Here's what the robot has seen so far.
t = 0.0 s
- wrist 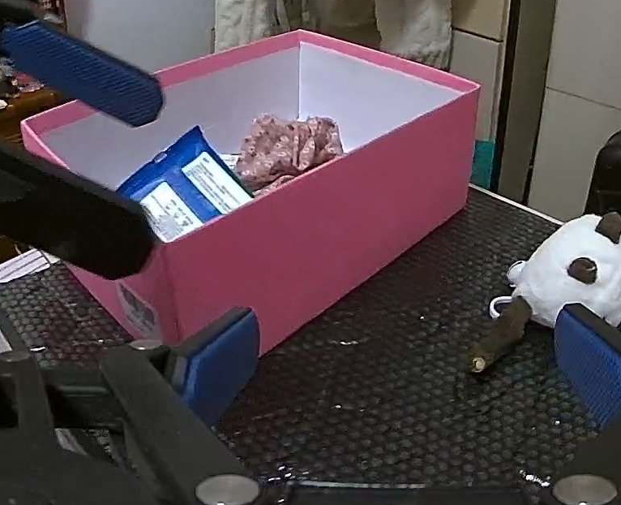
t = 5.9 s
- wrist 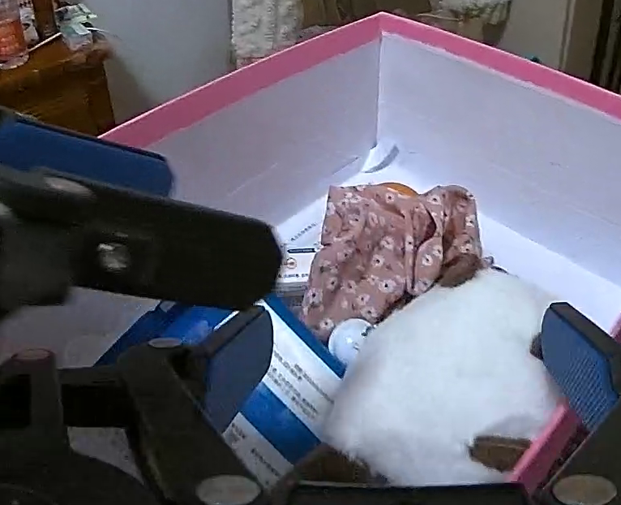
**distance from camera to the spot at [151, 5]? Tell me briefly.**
1376 millimetres or so.

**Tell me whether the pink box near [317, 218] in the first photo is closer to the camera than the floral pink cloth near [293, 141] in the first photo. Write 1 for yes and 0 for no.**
1

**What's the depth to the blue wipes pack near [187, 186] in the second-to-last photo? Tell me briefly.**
The camera is 421 millimetres from the blue wipes pack near [187, 186] in the second-to-last photo.

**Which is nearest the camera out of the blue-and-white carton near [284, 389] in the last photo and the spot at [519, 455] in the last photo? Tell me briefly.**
The spot at [519, 455] in the last photo is closer to the camera.

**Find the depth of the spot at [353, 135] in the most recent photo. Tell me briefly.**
That's 369 millimetres.

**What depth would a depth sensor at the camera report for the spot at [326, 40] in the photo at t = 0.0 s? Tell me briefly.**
It's about 532 millimetres away.

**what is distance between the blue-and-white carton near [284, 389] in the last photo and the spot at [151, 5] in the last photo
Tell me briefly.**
Estimated: 1382 millimetres.

